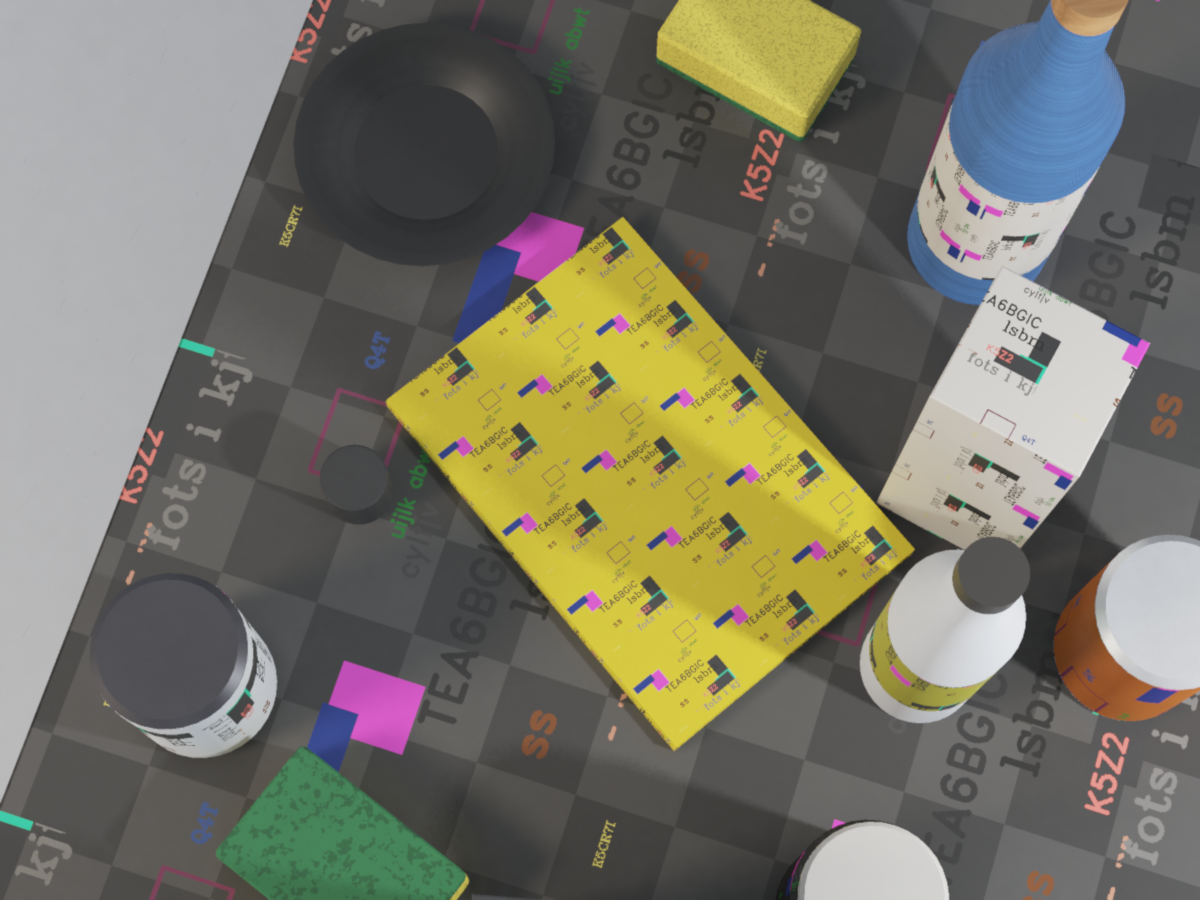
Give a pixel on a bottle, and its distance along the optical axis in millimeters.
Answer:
[946,630], 1011 millimeters

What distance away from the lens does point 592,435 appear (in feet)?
3.941

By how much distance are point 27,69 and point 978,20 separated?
109.2cm

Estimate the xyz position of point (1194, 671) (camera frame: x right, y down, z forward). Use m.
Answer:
(0.277, 0.103, 1.069)

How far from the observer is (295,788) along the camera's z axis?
1129 millimetres

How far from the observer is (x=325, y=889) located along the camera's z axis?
111.6 centimetres

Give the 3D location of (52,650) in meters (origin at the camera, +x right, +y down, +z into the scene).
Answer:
(-0.463, 0.170, 1.943)

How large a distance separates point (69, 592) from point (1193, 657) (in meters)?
1.147

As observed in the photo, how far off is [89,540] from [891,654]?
106.0 cm

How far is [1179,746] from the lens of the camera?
3.838 feet

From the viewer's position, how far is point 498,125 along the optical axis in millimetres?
1251

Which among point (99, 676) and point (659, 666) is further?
point (659, 666)

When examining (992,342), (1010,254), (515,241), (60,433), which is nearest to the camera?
(992,342)

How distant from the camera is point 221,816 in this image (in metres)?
1.159

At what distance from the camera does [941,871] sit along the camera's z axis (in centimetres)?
103.6

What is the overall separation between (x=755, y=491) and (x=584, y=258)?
0.156 metres

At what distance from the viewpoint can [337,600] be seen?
1188mm

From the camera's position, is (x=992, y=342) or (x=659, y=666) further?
(x=659, y=666)
